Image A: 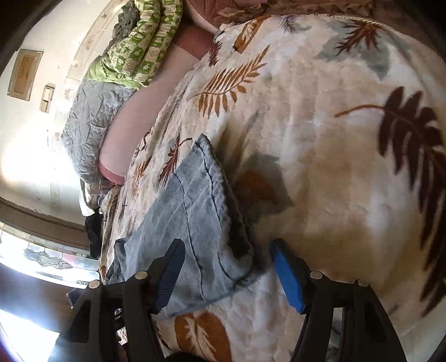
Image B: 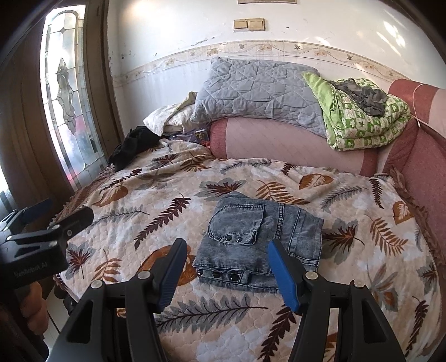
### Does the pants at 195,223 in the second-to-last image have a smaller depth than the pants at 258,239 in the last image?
Yep

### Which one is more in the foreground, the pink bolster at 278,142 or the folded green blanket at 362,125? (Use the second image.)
folded green blanket

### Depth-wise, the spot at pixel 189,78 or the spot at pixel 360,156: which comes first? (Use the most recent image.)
spot at pixel 360,156

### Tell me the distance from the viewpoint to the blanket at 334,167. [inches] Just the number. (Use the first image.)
3.7

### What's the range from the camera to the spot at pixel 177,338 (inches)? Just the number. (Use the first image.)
6.8

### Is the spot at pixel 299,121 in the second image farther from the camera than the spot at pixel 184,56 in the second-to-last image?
Yep

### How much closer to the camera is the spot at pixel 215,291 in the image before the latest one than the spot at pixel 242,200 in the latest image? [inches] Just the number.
11.4

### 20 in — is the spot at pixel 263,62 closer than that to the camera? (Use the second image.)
Nope

